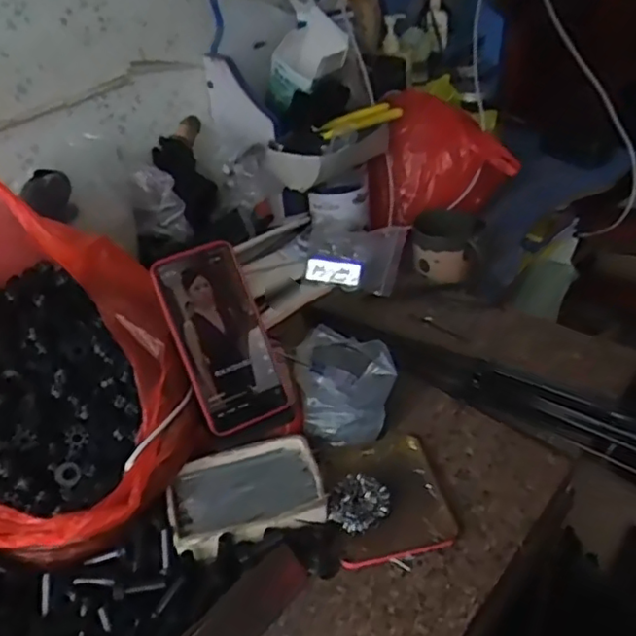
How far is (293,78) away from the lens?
3.035ft

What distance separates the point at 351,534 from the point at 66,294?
1.090ft

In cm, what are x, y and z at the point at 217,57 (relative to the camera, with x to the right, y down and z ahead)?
(-14.4, -37.3, 89.0)

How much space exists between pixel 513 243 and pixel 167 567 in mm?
846

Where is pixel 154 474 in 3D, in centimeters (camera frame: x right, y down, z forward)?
(-13.7, 13.0, 51.8)

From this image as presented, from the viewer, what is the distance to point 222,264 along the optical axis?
56.4cm

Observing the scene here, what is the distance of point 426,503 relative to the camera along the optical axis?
0.535 m

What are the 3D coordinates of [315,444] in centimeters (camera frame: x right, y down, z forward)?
(-0.2, 12.3, 60.4)

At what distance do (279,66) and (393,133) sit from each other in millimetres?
198

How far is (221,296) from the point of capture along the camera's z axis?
1.844ft

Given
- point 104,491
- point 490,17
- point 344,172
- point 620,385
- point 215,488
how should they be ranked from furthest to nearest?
point 490,17 > point 344,172 > point 620,385 > point 215,488 > point 104,491

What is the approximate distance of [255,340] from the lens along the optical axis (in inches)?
22.09

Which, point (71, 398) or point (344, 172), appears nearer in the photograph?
point (71, 398)

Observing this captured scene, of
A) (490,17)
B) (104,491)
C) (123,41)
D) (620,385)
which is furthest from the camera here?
(490,17)

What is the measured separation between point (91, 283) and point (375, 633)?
368 millimetres

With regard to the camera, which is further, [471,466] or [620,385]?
[620,385]

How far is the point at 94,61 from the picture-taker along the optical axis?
78.4 cm

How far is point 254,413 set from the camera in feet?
1.832

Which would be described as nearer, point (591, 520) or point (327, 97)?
point (327, 97)

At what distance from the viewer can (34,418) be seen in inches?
19.82

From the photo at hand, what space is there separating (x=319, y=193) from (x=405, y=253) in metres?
0.156

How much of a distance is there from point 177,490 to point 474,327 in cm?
38.8

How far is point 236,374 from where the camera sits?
557 millimetres
